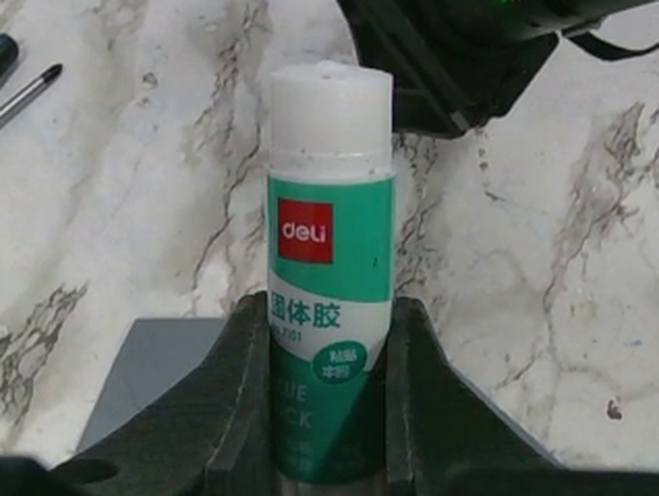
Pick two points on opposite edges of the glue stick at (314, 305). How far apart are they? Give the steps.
True span ≈ 1.8 cm
Endpoints: (270, 305), (390, 305)
Span in pixels = 390 − 270 = 120 px
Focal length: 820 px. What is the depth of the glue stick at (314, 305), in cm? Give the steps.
Distance from the camera = focal length × true span / span in pixels = 820 × 1.8 / 120 = 12.3 cm
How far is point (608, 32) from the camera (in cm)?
46.4
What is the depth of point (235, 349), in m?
0.116
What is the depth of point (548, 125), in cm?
43.7
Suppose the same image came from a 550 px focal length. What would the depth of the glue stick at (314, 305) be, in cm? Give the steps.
Distance from the camera = focal length × true span / span in pixels = 550 × 1.8 / 120 = 8.2 cm
